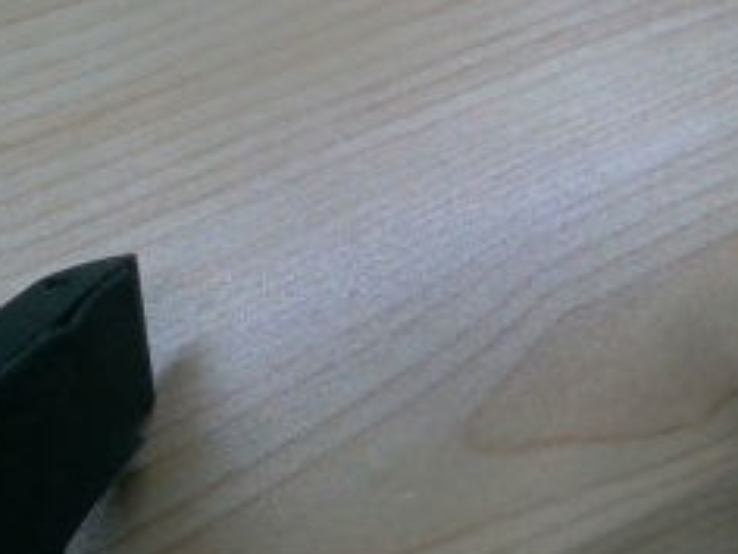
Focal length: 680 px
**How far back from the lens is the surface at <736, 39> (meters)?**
I'd estimate 0.124 m.

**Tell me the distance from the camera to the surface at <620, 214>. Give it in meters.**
I'd say 0.109 m.

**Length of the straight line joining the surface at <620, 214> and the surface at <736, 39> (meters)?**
Roughly 0.047 m in a straight line.

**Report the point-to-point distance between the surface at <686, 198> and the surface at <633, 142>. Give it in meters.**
0.013 m or so.

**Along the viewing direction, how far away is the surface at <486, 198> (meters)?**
Around 0.111 m.

